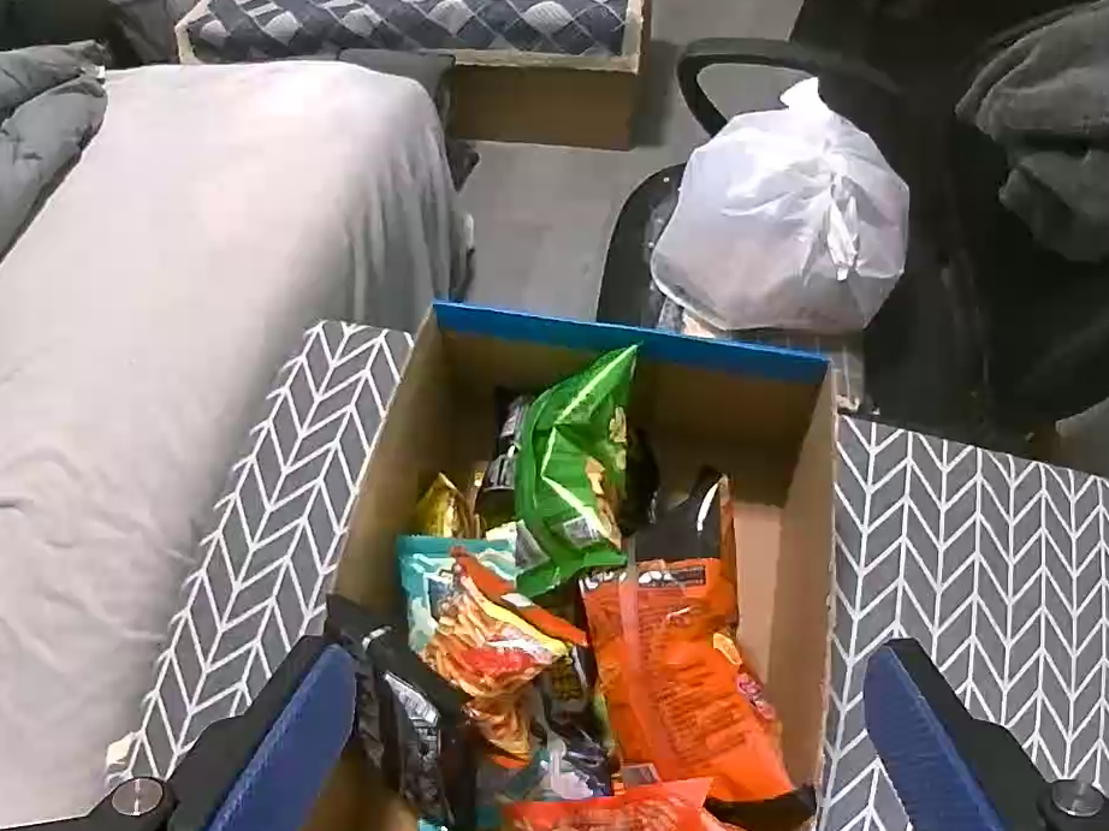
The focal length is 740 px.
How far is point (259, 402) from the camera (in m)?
0.83
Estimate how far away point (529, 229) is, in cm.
148.8
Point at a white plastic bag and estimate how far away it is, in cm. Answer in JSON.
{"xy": [787, 227], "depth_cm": 65.5}
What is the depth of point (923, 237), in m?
0.86
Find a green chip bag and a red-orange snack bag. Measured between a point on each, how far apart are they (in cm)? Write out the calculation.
Green chip bag: pixel (565, 466), depth ≈ 34.4 cm
Red-orange snack bag: pixel (686, 699), depth ≈ 28.5 cm
Difference across the image ≈ 10.6 cm
Depth difference = 34.4 - 28.5 = 5.9 cm
Straight-line distance = √(difference across the image² + depth difference²) = √(10.6² + 5.9²) = 12.1 cm
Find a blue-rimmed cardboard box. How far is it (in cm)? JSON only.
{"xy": [753, 411], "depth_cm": 41.8}
